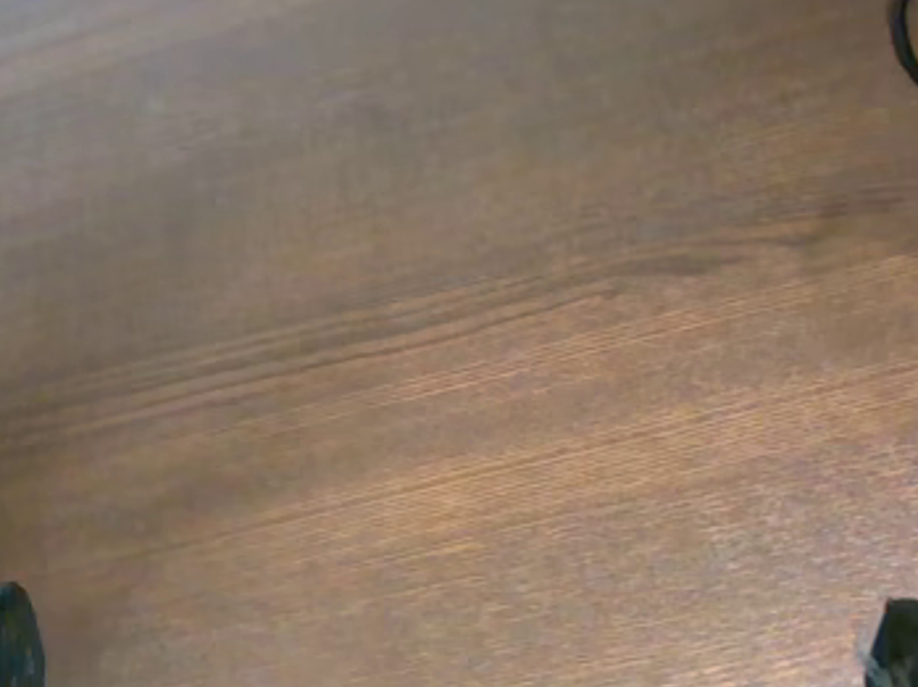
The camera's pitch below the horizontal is 62 degrees.
